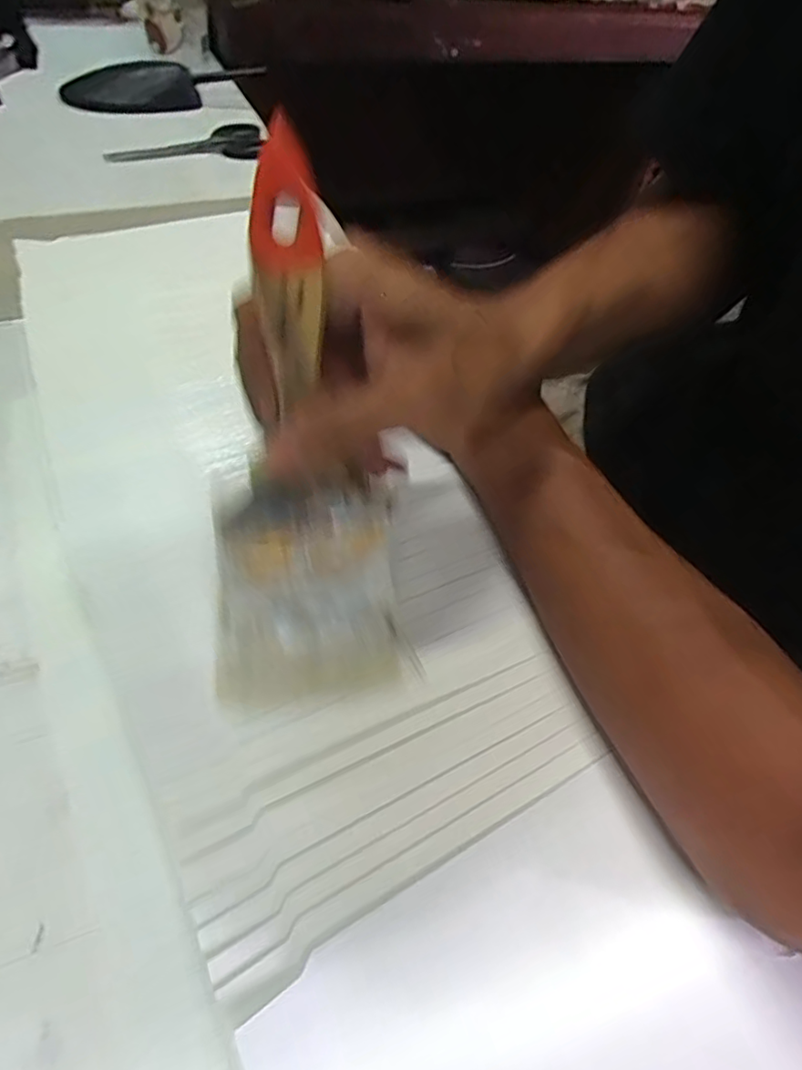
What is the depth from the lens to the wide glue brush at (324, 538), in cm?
22.5
